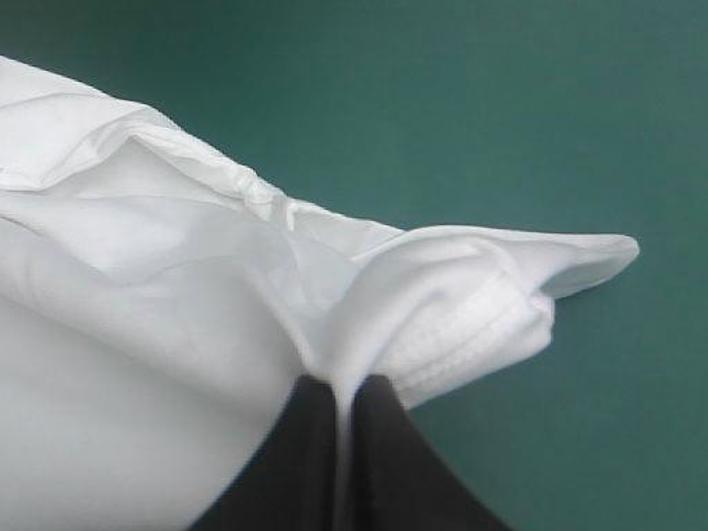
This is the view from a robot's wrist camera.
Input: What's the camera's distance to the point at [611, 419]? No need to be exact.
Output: 0.31 metres from the camera.
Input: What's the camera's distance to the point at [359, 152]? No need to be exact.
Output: 0.33 metres from the camera.
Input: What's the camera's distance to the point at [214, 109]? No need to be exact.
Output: 0.33 metres from the camera.
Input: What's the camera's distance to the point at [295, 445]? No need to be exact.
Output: 0.09 metres from the camera.
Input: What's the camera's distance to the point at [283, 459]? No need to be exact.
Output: 0.09 metres from the camera.
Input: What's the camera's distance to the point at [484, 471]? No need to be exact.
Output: 0.30 metres from the camera.
